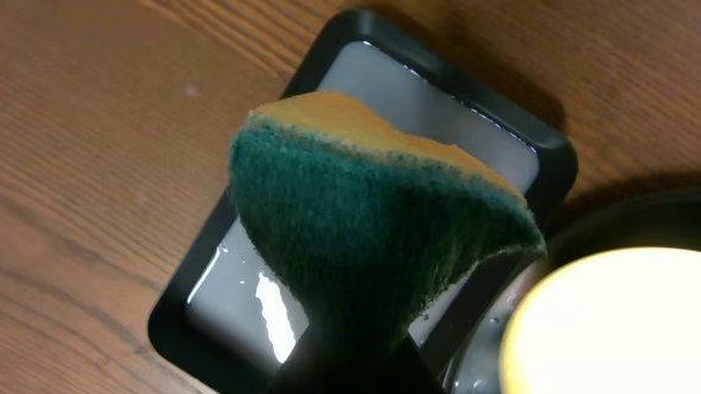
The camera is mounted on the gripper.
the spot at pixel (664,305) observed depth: 270 millimeters.
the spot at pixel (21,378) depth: 321 millimeters.
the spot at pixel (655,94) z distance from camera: 274 millimeters.
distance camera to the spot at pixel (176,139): 297 millimeters.
